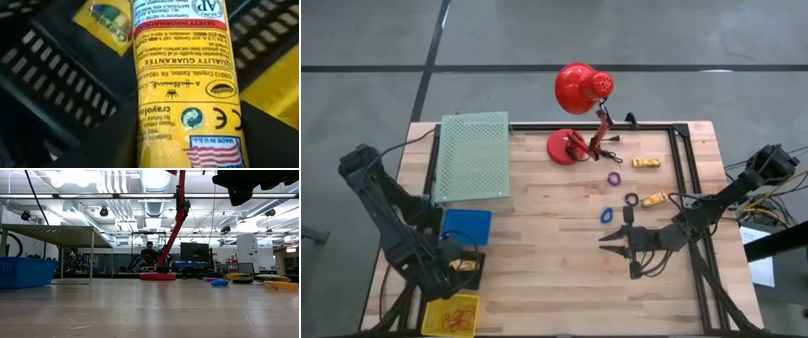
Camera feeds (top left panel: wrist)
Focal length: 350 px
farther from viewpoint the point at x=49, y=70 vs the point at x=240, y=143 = point at x=49, y=70
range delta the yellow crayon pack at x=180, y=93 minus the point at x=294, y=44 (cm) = -7
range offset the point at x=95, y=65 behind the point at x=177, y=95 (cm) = 12
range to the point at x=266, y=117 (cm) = 9
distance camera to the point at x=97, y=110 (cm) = 21
